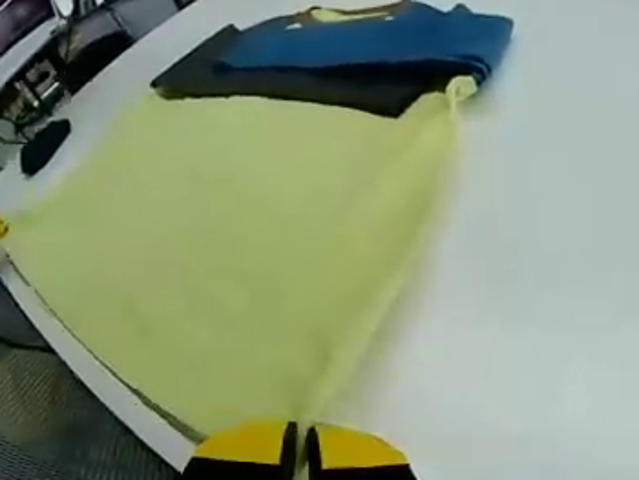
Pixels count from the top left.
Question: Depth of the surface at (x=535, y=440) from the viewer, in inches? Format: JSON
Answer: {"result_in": 5.0}

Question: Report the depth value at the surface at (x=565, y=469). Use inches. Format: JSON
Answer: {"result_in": 4.5}

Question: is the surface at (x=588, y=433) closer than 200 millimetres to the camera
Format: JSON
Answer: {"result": true}

